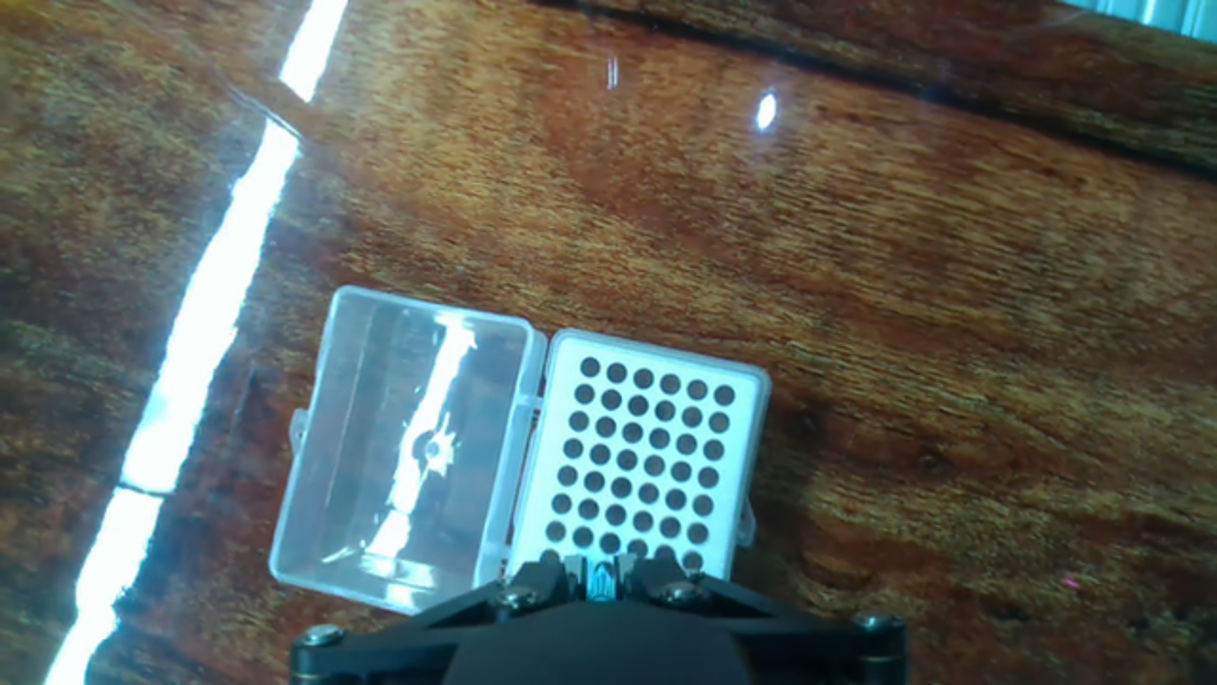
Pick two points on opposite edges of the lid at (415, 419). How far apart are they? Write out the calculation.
Real size ≈ 13.3 cm
Edges: (379, 603), (439, 304)
Size in pixels = sqrt((439 - 379)^2 + (603 - 304)^2) = 305 px
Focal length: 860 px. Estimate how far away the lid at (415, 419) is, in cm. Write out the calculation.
Distance = focal length * real size / size in pixels = 860 * 13.3 / 305 = 37.5 cm
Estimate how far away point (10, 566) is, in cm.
38.3
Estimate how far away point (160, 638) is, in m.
0.378
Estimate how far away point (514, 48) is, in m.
0.398
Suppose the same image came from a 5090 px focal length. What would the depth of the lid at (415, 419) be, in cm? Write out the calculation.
Distance = focal length * real size / size in pixels = 5090 * 13.3 / 305 = 222.0 cm
